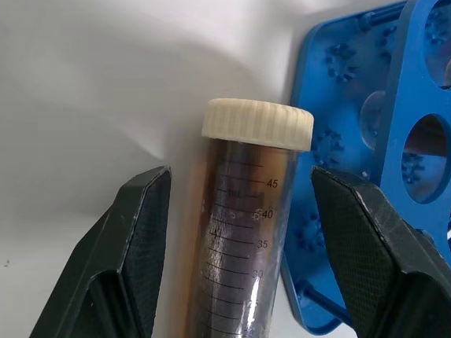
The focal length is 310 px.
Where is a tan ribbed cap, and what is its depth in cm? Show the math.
Pixel: (246, 121)
Opposite edges: (205, 115), (312, 130)
Apparent size = sqrt((312 - 205)^2 + (130 - 115)^2) = 108 px
True size ≈ 3.4 cm
Distance from the camera = focal length * true size / apparent size = 310 * 3.4 / 108 = 9.8 cm
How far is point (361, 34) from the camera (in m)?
0.131
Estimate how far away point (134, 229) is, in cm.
6.9
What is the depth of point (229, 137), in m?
0.094
